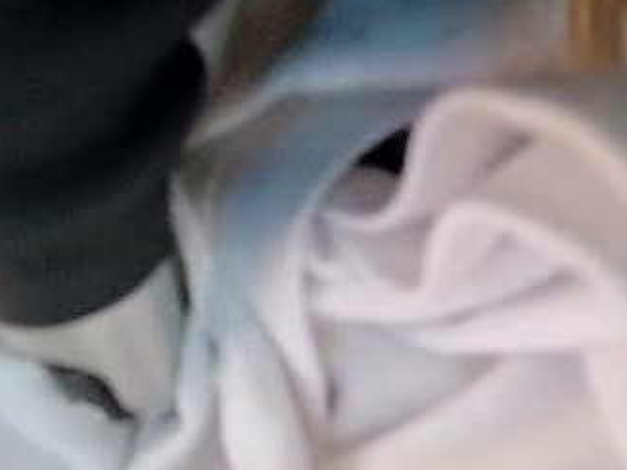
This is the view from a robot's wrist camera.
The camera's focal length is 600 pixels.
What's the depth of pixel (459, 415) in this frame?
~8.4 cm
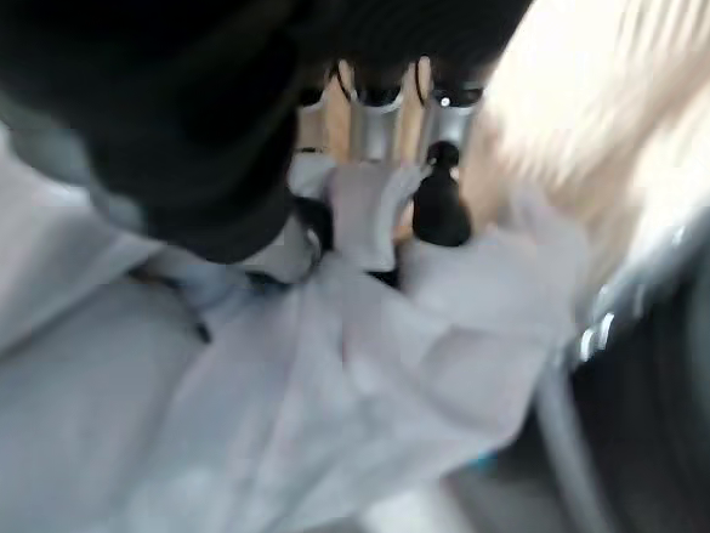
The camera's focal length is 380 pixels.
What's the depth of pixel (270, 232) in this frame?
~8.7 cm
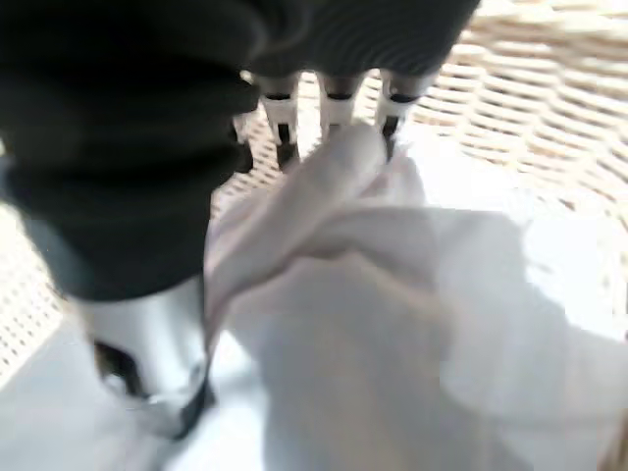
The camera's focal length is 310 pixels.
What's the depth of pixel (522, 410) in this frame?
~12.0 cm
